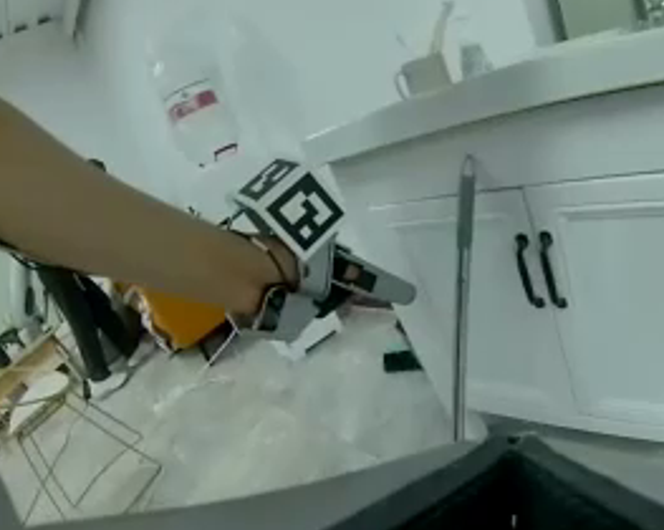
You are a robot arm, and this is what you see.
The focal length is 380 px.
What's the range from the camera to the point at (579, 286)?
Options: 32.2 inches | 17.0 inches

17.0 inches

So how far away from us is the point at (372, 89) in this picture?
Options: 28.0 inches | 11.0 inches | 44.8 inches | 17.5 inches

44.8 inches

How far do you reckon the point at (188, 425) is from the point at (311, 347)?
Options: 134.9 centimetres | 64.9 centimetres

64.9 centimetres

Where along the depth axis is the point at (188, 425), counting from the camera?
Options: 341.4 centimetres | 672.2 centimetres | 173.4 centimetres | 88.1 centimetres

173.4 centimetres

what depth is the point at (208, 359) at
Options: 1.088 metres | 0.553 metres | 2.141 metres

2.141 metres

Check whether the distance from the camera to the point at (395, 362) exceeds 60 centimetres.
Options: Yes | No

Yes

